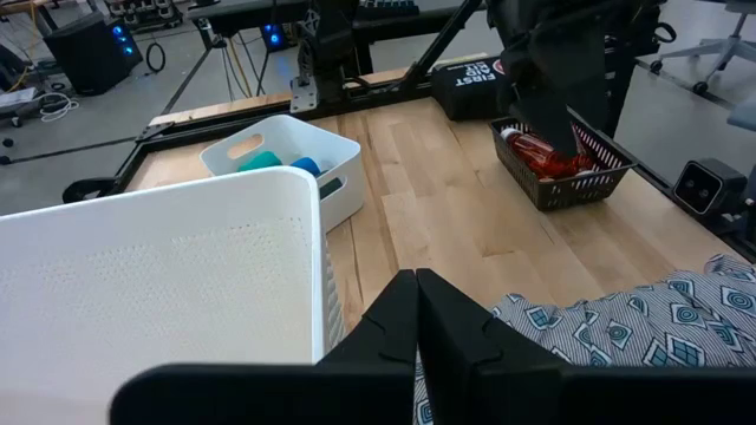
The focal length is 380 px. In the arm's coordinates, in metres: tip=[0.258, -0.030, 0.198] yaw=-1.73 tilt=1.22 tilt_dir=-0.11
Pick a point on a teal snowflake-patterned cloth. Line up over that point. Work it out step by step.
Teal snowflake-patterned cloth: pixel (678, 322)
Where the gripper would land: below the picture
Offset right in the picture ≈ 0.155 m
Offset up in the picture ≈ 0.065 m
Picture right, in the arm's axes = (cos(yaw), sin(yaw)) = (cos(-1.73), sin(-1.73)) = (-0.159, -0.987)
Picture up, in the arm's axes = (-sin(yaw), cos(yaw)) = (0.987, -0.159)
Move = offset right × picture right + offset up × picture up = 0.155 × (-0.159, -0.987) + 0.065 × (0.987, -0.159) = (0.040, -0.163) m
Target = tip + move = (0.258, -0.030) + (0.040, -0.163) = (0.298, -0.193) m
Length of the move = √(0.040² + (-0.163)²) = 0.168 m
Lined up before moving (within 0.02 m)? 0.168 ≥ 0.02, so no
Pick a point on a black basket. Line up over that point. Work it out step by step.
Black basket: pixel (565, 193)
Where the gripper would land: below the picture
Offset right in the picture ≈ 0.168 m
Offset up in the picture ≈ 0.273 m
Picture right, in the arm's axes = (cos(yaw), sin(yaw)) = (cos(-1.73), sin(-1.73)) = (-0.159, -0.987)
Picture up, in the arm's axes = (-sin(yaw), cos(yaw)) = (0.987, -0.159)
Move = offset right × picture right + offset up × picture up = 0.168 × (-0.159, -0.987) + 0.273 × (0.987, -0.159) = (0.243, -0.209) m
Target = tip + move = (0.258, -0.030) + (0.243, -0.209) = (0.501, -0.239) m
Length of the move = √(0.243² + (-0.209)²) = 0.321 m
Lined up before moving (within 0.02 m)? 0.321 ≥ 0.02, so no
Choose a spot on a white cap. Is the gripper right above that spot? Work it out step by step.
White cap: pixel (508, 131)
Where the gripper would land: below the picture
Offset right in the picture ≈ 0.131 m
Offset up in the picture ≈ 0.384 m
Picture right, in the arm's axes = (cos(yaw), sin(yaw)) = (cos(-1.73), sin(-1.73)) = (-0.159, -0.987)
Picture up, in the arm's axes = (-sin(yaw), cos(yaw)) = (0.987, -0.159)
Move = offset right × picture right + offset up × picture up = 0.131 × (-0.159, -0.987) + 0.384 × (0.987, -0.159) = (0.358, -0.190) m
Target = tip + move = (0.258, -0.030) + (0.358, -0.190) = (0.616, -0.220) m
Length of the move = √(0.358² + (-0.190)²) = 0.405 m
Lined up (within 0.02 m)? 0.405 ≥ 0.02, so no
